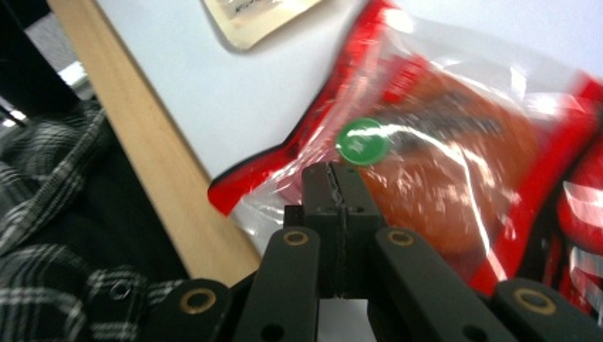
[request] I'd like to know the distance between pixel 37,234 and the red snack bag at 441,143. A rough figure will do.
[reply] 10 inches
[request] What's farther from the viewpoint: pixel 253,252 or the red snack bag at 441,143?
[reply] pixel 253,252
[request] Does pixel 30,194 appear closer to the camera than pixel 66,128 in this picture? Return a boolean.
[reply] true
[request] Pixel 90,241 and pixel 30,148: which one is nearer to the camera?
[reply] pixel 90,241
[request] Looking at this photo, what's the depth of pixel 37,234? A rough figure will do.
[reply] 8 inches
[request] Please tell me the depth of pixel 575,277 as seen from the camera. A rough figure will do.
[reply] 4 inches
